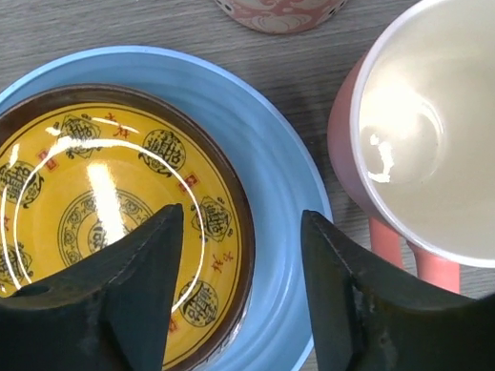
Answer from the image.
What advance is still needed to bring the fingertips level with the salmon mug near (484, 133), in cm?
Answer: 4.4 centimetres
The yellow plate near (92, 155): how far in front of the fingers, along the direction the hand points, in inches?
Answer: 2.1 inches
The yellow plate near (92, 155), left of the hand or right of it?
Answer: Left
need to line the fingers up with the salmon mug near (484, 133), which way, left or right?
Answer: Right
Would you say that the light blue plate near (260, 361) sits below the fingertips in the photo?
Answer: Yes
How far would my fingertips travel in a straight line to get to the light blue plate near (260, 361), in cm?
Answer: 9.6 centimetres
